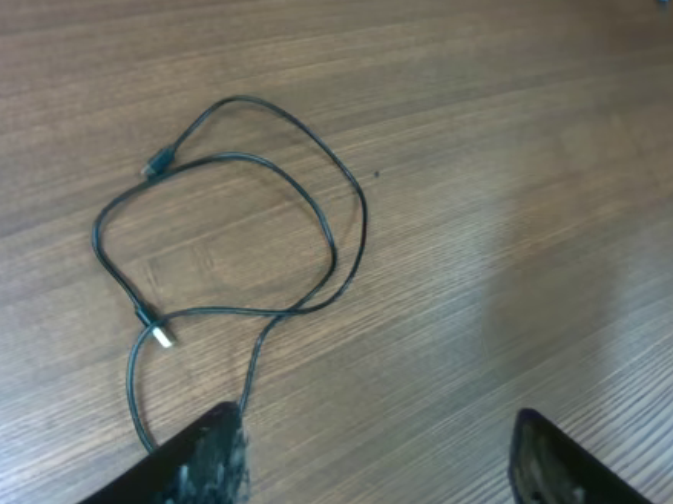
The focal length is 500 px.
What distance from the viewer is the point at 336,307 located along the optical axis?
1.165 feet

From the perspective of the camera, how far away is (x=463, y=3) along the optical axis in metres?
0.49

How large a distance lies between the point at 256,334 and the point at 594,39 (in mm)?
492

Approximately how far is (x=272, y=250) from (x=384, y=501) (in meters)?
0.18

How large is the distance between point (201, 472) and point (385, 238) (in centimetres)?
31.5

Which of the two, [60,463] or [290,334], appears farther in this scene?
[290,334]

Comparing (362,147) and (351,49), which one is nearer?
(362,147)

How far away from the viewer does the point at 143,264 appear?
0.33 meters

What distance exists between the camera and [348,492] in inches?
12.47

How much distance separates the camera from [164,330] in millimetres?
322

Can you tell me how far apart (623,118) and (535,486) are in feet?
1.75

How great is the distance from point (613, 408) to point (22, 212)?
45.1 cm

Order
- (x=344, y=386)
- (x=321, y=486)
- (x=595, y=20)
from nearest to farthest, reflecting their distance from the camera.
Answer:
1. (x=321, y=486)
2. (x=344, y=386)
3. (x=595, y=20)

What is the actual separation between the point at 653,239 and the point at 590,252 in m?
0.08

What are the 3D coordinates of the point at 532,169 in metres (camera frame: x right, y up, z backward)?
(0.181, 0.076, -0.444)

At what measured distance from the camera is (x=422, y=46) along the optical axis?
0.46 meters

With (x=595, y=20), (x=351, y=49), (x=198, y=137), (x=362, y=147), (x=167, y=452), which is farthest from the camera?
(x=595, y=20)

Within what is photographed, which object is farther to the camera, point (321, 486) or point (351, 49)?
point (351, 49)

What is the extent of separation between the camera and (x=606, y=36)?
1.768 ft

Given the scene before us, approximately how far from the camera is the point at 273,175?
0.38 metres

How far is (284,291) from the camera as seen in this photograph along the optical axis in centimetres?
34.9

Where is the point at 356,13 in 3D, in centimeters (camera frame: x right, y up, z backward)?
(1.9, 21.6, -44.9)

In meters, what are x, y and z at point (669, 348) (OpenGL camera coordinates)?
(0.299, -0.087, -0.418)
